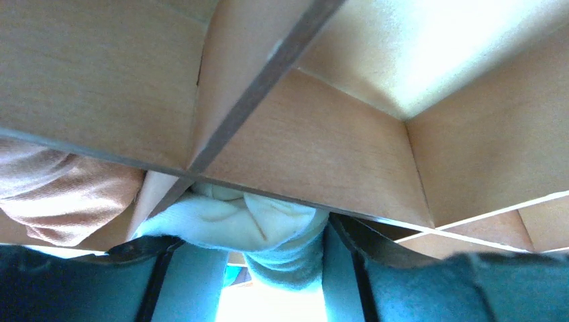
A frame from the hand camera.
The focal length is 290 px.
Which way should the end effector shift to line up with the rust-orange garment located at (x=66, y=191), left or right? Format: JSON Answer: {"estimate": "left"}
